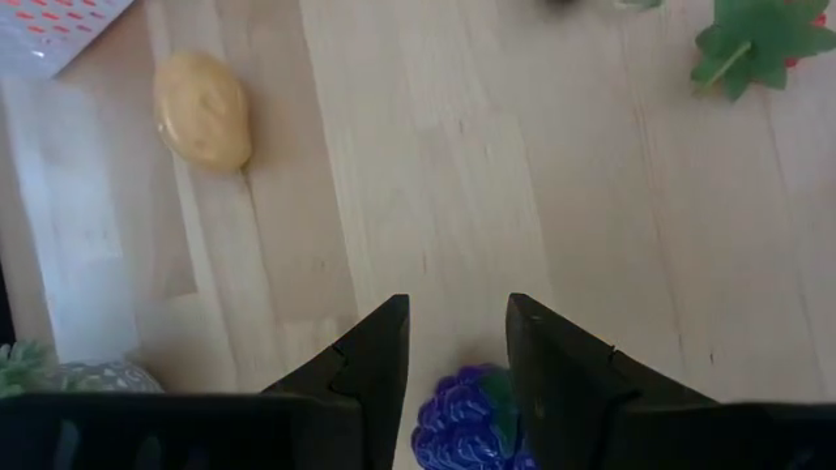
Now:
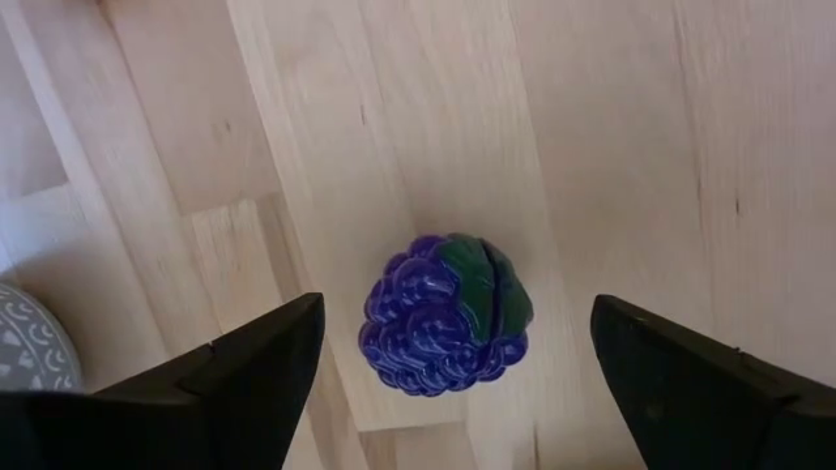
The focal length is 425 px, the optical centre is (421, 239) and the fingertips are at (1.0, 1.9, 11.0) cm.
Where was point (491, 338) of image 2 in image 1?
[515, 453]
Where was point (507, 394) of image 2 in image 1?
out of view
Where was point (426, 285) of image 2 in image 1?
[468, 407]
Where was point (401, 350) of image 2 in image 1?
[447, 456]
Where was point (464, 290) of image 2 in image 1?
[496, 415]
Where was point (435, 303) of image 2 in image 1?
[474, 422]
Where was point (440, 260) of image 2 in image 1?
[479, 387]
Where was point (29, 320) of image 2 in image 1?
[140, 381]
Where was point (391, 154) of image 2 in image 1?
[444, 296]
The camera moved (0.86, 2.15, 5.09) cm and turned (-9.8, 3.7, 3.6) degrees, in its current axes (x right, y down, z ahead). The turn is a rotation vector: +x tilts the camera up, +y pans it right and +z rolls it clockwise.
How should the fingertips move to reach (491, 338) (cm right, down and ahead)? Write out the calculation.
Match in image 1: (515, 453)
Lens distortion: small
Without the rotation = (515, 453) rotated by (9.8, -3.7, -3.6) degrees = (491, 362)
Disparity in y = 362 - 338 = 24 px
Pixels from centre = 362 - 239 = 123 px
Depth = (focal length × move down - pixels from centre × move ahead) / disparity = (425 × 2.15 - 123 × 5.09) / 24 = (913.75 - 626.07) / 24 = 287.68 / 24 = 12.0 cm
Right of the camera = (x - centre x) × depth / focal length = (491 - 421) × 12.0 / 425 = 2.0 cm
Down from the camera = (y - centre y) × depth / focal length = (338 - 239) × 12.0 / 425 = 2.8 cm
From the fingertips = (right, down, depth) - fingertips = (2.0, 2.8, 12.0) - (1.0, 1.9, 11.0) = (1.0, 0.9, 1.0) cm
Between the fingers? maybe
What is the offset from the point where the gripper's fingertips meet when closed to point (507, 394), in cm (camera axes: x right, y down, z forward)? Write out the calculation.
Match in image 1: out of view, so can't triangulate
Depth ≈ 15.8 cm
Right of the camera = (x - centre x) × depth / focal length = (507 - 421) × 15.8 / 425 = 3.2 cm
Down from the camera = (y - centre y) × depth / focal length = (394 - 239) × 15.8 / 425 = 5.8 cm
From the fingertips = (right, down, depth) - fingertips = (3.2, 5.8, 15.8) - (1.0, 1.9, 11.0) = (2.2, 3.9, 4.8) cm
Between the fingers? no
